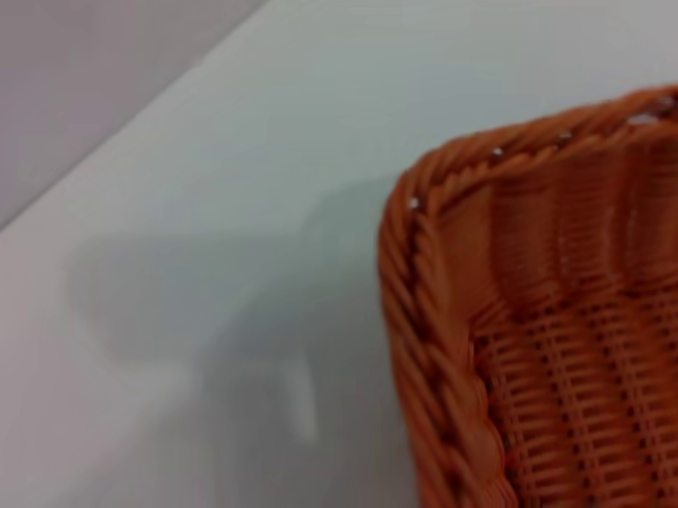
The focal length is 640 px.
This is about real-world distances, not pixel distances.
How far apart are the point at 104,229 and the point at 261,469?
13.0 cm

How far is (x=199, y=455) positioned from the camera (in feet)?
0.864

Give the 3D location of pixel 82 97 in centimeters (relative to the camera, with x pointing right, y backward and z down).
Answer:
(-11.0, -28.7, -7.0)

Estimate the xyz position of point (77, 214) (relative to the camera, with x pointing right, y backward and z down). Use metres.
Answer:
(-0.118, -0.301, -0.020)

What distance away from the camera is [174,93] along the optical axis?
0.322 metres

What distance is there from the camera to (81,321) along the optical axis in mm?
284

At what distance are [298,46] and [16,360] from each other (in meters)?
0.199

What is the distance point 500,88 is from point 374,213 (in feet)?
0.302

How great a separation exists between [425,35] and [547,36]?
0.062 meters

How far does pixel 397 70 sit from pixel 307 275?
116 mm

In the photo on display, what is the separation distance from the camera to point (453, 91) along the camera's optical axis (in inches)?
12.50

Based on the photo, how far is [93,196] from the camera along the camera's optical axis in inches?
11.97

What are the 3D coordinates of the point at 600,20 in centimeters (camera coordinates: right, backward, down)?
(13.7, -33.3, -12.1)

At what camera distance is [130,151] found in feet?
1.021

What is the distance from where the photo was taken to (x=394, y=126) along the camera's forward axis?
0.311m

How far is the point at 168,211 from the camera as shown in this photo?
30.1 centimetres

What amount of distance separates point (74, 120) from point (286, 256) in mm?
113

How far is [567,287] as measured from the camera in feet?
0.864
